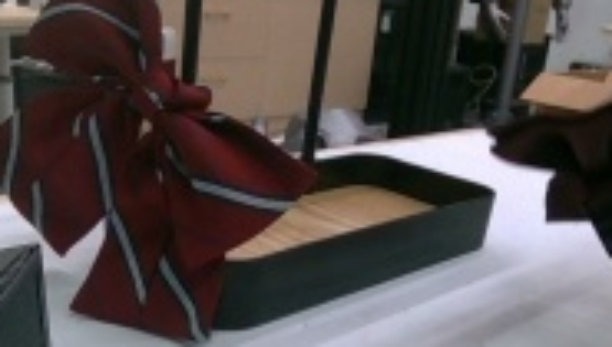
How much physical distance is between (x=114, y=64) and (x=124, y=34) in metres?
0.014

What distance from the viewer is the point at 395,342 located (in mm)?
281

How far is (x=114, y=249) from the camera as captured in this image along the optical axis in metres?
0.282

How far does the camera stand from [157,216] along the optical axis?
277mm

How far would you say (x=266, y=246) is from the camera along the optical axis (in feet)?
1.120

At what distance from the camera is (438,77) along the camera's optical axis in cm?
165.5

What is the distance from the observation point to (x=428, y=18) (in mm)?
1593

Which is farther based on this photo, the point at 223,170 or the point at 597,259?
the point at 597,259

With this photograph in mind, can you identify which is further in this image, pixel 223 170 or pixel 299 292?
pixel 299 292

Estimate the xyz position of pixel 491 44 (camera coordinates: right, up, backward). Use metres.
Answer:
(0.926, 0.640, -3.761)

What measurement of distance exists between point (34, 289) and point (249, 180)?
0.540 feet

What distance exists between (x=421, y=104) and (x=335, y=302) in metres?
1.385

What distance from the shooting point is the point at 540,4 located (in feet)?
12.805

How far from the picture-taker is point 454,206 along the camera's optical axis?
0.363 meters

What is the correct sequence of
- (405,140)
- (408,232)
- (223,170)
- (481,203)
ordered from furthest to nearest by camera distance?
(405,140), (481,203), (408,232), (223,170)

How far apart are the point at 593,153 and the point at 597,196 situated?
17 mm

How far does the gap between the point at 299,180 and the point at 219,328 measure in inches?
2.71

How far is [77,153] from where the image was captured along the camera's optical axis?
0.293 m

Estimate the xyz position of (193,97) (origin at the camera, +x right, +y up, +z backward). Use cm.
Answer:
(-4.2, 2.8, -27.0)

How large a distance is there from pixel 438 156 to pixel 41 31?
381 millimetres

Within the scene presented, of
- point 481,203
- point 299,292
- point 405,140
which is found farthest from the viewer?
point 405,140

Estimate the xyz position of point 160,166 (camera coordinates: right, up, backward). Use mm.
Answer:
(-55, 2, -269)
